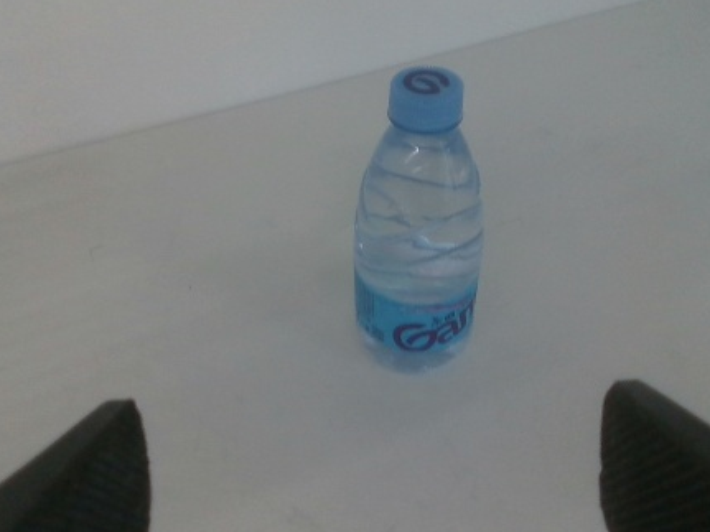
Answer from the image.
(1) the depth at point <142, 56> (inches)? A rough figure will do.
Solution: I'd say 21 inches.
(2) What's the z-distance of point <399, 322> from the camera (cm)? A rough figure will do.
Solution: It's roughly 38 centimeters from the lens.
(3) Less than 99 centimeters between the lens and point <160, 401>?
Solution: Yes.
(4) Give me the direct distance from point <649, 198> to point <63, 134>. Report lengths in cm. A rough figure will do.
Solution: Somewhere around 43 centimeters.
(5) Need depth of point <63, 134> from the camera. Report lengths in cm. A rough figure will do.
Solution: Around 56 centimeters.
